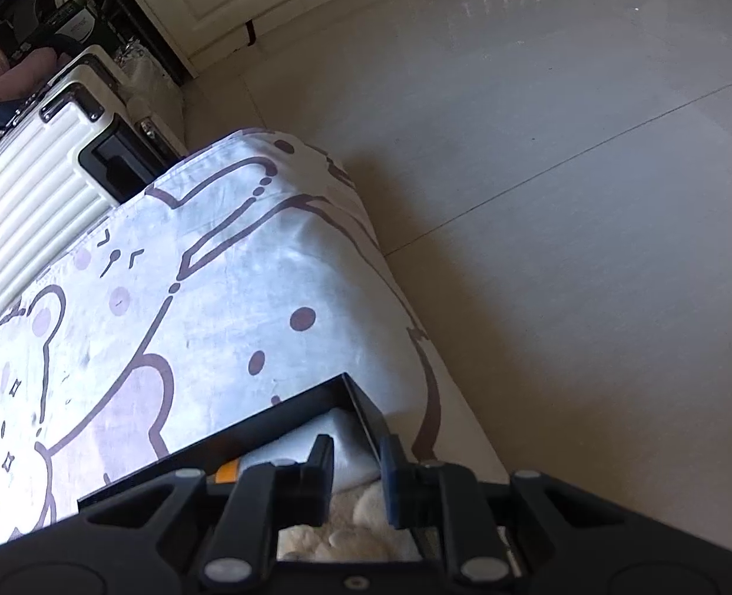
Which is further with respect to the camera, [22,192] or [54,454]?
[22,192]

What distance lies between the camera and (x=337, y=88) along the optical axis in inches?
31.55

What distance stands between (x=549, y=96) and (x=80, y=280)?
28.31 inches

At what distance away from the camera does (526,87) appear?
630mm

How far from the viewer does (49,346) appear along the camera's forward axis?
42.2 centimetres

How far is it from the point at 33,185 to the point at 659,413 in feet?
2.450

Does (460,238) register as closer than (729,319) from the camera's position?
No

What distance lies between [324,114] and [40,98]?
0.497 meters

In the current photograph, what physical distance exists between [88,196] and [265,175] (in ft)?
0.854

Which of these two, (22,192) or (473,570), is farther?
(22,192)

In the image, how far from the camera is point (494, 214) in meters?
0.520

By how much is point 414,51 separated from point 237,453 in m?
0.838

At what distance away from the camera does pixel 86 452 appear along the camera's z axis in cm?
31.9

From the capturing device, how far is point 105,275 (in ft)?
1.443

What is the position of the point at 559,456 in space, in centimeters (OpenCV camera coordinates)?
(18.1, 14.3, 35.8)

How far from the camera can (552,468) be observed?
1.160 feet

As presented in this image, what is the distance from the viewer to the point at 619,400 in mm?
363

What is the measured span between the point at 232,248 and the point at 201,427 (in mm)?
159

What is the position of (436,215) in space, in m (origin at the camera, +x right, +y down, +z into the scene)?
(0.089, -0.105, 0.549)

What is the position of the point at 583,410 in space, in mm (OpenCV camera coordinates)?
(208, 104, 372)

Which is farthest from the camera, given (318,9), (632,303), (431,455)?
(318,9)

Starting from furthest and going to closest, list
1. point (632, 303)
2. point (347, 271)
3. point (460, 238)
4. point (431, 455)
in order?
point (460, 238) > point (632, 303) > point (347, 271) > point (431, 455)

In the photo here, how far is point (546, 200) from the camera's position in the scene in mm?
506
